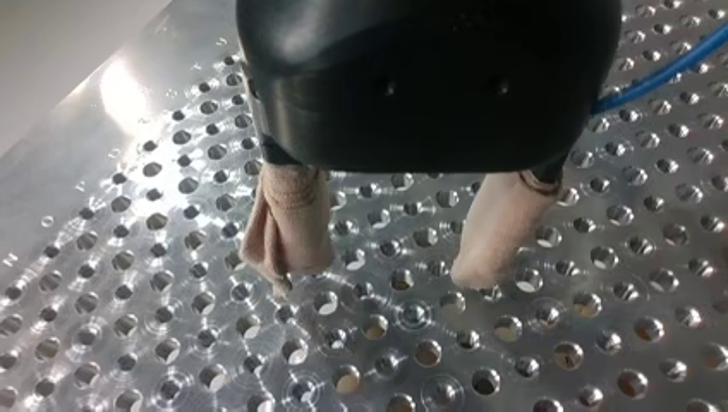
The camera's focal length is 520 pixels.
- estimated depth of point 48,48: 281 mm.
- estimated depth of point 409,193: 209 mm.
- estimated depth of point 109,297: 196 mm.
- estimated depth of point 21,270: 206 mm.
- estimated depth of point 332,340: 179 mm.
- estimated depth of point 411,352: 174 mm.
